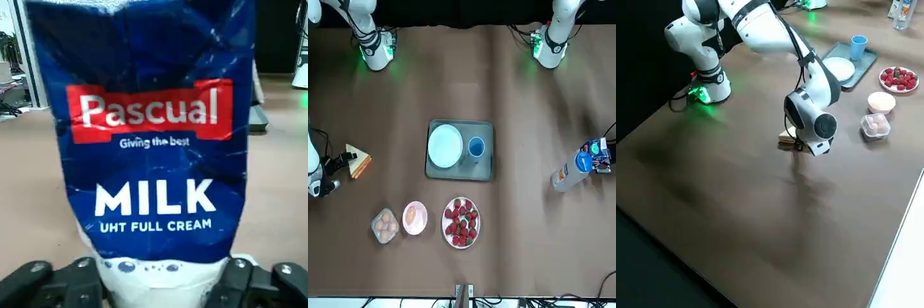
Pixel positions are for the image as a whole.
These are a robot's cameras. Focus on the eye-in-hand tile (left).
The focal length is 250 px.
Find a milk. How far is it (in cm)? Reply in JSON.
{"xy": [156, 159], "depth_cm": 7.7}
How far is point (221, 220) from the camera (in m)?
0.08
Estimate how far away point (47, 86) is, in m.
0.07
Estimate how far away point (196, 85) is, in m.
0.07
